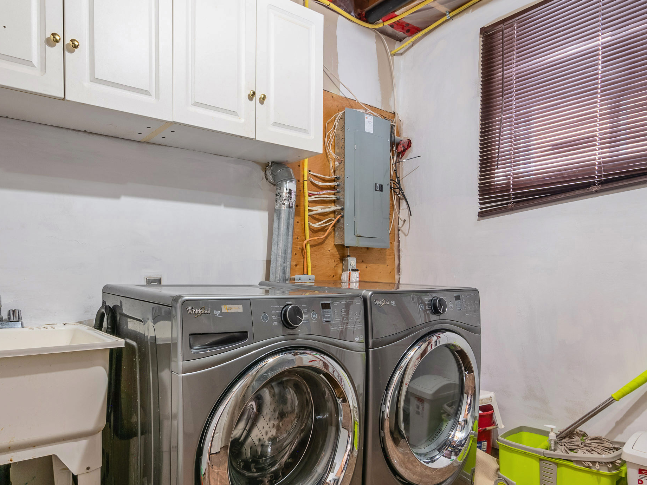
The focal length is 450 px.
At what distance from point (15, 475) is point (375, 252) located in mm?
2470

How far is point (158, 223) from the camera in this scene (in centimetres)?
215

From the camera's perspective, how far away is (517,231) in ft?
9.21

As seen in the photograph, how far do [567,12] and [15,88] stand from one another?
8.96 ft

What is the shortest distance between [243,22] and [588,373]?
2411 millimetres

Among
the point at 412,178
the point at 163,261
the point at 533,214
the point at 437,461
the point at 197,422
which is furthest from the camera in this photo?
the point at 412,178

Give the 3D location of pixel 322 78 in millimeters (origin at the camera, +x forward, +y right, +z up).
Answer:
(2520, -31, 841)

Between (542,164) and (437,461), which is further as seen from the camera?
(542,164)

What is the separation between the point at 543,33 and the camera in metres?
2.85

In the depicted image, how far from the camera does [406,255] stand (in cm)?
339

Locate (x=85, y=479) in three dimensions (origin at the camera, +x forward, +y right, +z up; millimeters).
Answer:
(1188, -718, -717)

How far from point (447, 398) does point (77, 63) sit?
1972 millimetres

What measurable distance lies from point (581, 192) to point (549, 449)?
1304 millimetres

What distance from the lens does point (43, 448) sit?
3.67 ft

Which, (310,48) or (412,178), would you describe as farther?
(412,178)

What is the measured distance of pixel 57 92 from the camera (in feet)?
5.04

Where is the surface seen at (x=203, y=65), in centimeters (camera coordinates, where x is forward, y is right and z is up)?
(193, -52, 73)

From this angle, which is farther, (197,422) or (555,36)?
(555,36)

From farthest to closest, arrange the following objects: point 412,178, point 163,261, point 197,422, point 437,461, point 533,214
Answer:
point 412,178 > point 533,214 > point 163,261 > point 437,461 > point 197,422

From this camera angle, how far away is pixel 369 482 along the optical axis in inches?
60.2

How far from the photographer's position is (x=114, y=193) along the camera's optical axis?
6.60 feet

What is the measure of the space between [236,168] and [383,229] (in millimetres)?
1106

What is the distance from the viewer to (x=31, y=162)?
1.79 meters
